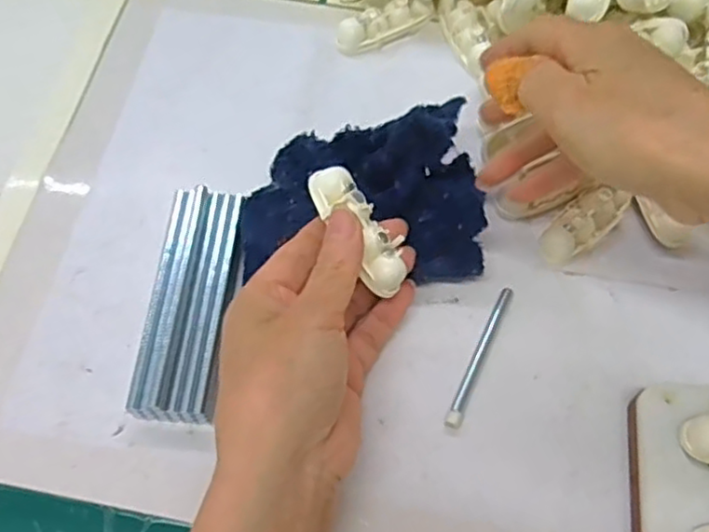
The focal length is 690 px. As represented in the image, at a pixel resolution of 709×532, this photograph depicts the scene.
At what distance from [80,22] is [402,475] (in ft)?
1.101

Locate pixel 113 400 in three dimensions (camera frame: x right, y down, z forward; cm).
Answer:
(-11.4, 6.4, 32.6)

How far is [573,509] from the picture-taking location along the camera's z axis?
0.968ft

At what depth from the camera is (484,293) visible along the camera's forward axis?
347 millimetres

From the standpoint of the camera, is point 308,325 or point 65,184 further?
point 65,184

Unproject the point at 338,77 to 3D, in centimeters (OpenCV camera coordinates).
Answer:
(-0.9, -10.8, 41.6)

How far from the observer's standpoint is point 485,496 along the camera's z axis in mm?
297

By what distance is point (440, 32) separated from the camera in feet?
1.427

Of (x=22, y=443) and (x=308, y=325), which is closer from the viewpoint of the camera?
(x=308, y=325)

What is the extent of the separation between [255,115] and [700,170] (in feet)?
0.816

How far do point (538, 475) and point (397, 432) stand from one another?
0.066 metres

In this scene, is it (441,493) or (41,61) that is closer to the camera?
(441,493)

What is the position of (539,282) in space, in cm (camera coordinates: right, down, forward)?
(9.4, 0.9, 34.8)

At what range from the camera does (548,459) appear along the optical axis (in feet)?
0.998

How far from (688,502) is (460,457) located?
96 mm

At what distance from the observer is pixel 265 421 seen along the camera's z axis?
0.241 m

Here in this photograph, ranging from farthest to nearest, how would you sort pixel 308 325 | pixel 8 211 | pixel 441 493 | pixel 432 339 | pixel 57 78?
pixel 57 78, pixel 8 211, pixel 432 339, pixel 441 493, pixel 308 325

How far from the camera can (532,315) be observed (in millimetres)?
339

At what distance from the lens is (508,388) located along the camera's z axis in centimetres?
32.0

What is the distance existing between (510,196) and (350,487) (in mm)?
174

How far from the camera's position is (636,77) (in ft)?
0.822

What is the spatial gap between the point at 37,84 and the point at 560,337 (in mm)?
328

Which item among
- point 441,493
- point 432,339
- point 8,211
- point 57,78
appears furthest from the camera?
point 57,78
